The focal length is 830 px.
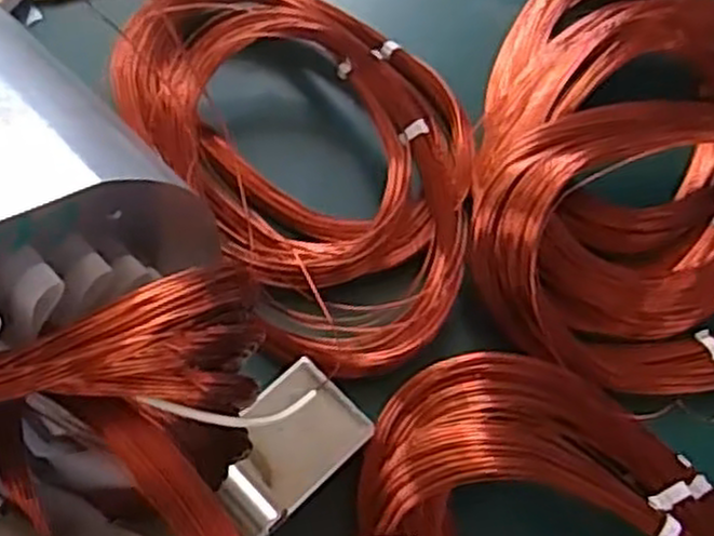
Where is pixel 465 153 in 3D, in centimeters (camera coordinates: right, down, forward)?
(4.6, -4.9, 37.2)

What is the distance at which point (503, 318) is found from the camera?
0.353 m

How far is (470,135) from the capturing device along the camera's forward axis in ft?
1.235

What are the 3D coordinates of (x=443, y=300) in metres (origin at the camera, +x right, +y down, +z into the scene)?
(0.034, 0.013, 0.336)

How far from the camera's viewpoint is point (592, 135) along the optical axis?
372mm

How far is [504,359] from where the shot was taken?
0.322m

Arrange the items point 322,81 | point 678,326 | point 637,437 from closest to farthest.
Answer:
point 637,437
point 678,326
point 322,81

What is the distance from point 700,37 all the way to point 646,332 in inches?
5.77

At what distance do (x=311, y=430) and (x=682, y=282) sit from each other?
172 mm

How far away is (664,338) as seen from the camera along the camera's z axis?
355 mm

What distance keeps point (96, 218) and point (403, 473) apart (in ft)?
0.550

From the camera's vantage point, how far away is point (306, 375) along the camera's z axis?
0.301 meters

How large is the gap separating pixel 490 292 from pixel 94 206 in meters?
0.221

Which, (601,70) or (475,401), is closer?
(475,401)

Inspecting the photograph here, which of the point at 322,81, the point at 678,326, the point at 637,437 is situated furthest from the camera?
the point at 322,81

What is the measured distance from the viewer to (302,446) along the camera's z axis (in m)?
0.289

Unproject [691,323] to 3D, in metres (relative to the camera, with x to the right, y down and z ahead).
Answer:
(0.136, 0.023, 0.356)

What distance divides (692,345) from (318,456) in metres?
0.167

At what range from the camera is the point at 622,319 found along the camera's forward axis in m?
0.353

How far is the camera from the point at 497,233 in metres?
0.360

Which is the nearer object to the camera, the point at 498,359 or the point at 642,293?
the point at 498,359

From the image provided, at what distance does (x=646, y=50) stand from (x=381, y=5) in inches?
4.99
